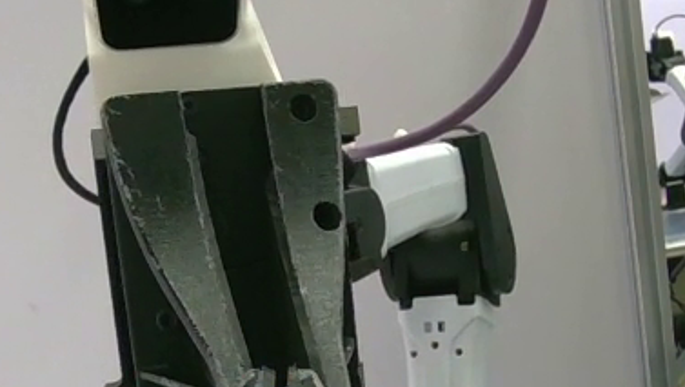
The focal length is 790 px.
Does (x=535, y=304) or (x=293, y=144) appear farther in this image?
(x=535, y=304)

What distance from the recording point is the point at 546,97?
764 mm

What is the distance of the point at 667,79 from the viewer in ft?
7.74

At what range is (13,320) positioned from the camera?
812 millimetres

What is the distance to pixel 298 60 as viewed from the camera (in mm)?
767

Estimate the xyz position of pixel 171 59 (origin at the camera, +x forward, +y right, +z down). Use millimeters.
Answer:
(234, -50, -39)

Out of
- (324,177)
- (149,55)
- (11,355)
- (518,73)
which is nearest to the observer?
(324,177)

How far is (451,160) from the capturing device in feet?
1.87

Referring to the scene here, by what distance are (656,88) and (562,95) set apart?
1.79 m

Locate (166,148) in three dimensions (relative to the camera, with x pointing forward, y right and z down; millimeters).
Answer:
(204, -46, -11)

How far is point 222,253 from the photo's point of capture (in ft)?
0.69

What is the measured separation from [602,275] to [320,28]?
14.29 inches

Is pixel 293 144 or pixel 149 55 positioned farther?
pixel 149 55

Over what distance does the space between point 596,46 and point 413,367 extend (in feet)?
1.21

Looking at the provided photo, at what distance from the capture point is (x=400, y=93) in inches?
30.31

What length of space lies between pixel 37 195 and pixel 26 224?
0.110 ft

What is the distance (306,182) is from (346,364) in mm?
53

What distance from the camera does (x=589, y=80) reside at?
761 millimetres

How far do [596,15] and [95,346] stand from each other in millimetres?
591

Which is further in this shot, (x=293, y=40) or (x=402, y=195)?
(x=293, y=40)

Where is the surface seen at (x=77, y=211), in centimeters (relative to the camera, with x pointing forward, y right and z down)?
(79.9, -27.3, 1.9)

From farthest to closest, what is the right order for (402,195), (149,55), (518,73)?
(518,73), (402,195), (149,55)

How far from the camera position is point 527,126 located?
30.21 inches
